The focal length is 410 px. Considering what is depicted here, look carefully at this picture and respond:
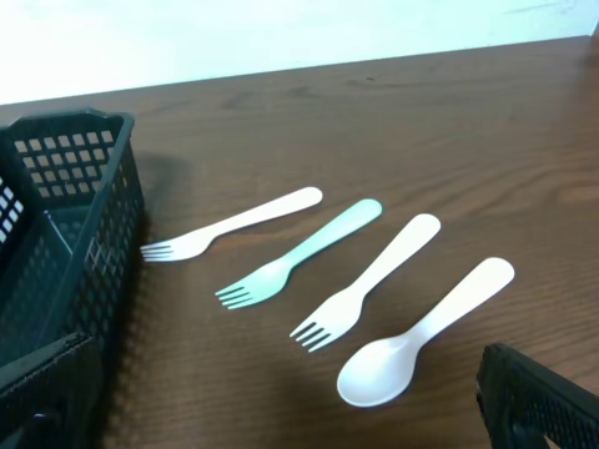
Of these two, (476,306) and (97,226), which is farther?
(476,306)

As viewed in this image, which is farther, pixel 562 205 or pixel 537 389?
pixel 562 205

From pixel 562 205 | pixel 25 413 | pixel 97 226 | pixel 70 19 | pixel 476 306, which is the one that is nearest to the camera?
pixel 25 413

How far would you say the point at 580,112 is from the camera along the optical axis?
0.454m

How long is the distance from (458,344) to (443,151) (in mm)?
221

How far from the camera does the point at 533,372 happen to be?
7.9cm

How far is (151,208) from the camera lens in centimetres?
36.6

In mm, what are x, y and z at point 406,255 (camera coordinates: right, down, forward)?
(80, 23, 308)

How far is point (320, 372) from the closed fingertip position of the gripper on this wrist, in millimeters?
160

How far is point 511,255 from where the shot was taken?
0.306 metres

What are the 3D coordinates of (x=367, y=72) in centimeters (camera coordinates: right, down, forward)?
(9.4, -21.0, 56.2)

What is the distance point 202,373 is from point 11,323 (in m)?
0.149

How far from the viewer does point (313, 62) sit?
590 millimetres

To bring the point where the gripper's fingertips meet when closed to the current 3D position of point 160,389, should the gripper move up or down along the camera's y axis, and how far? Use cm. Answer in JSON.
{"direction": "down", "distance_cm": 6.5}

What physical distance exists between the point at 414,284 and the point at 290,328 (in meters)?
0.094

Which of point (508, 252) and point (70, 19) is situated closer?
point (508, 252)

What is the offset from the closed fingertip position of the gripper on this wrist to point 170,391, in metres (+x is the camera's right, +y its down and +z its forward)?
(-0.074, 0.065, 0.144)

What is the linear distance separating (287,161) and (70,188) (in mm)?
203

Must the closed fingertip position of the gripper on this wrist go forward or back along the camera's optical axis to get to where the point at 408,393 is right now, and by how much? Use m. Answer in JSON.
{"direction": "forward", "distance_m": 0.138}

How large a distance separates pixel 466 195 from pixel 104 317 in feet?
0.990

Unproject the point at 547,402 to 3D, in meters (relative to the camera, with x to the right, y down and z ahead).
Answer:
(0.044, 0.032, 0.073)

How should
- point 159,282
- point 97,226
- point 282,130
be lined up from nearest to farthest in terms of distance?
1. point 97,226
2. point 159,282
3. point 282,130

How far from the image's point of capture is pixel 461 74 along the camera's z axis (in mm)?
546

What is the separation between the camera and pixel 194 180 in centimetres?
39.6

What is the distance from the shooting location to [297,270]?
0.304 m

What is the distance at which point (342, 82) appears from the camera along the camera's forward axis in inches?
21.36

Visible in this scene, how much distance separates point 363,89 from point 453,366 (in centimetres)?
38.4
